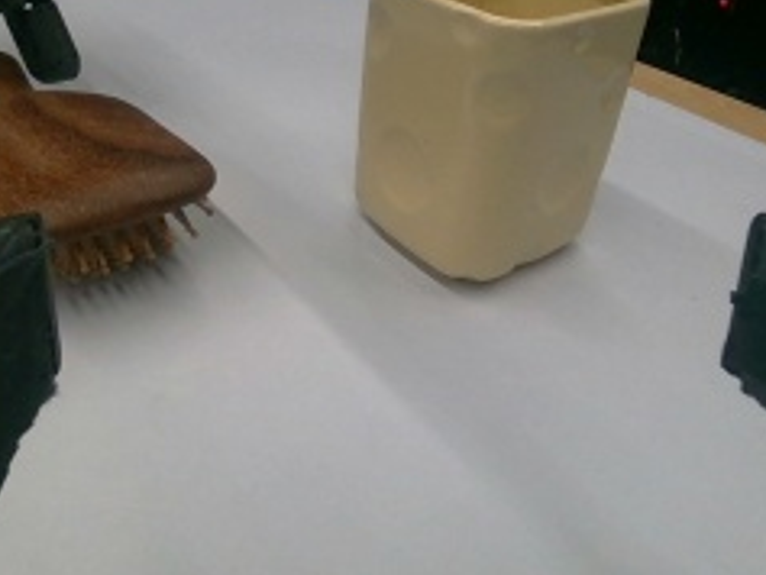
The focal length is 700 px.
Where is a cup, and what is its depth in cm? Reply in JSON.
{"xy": [502, 27], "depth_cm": 21.5}
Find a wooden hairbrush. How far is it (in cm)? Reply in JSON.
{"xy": [63, 153], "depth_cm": 25.6}
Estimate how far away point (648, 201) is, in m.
0.335
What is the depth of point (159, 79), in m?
0.433
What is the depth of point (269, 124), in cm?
38.7
